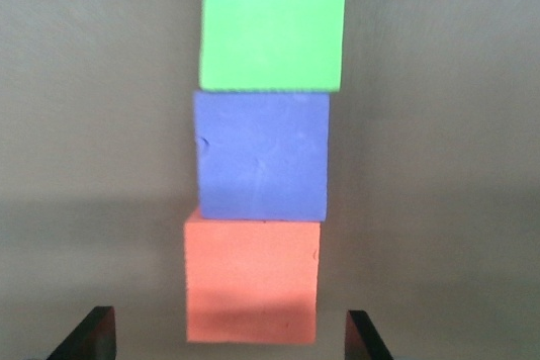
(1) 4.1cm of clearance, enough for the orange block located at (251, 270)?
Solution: No.
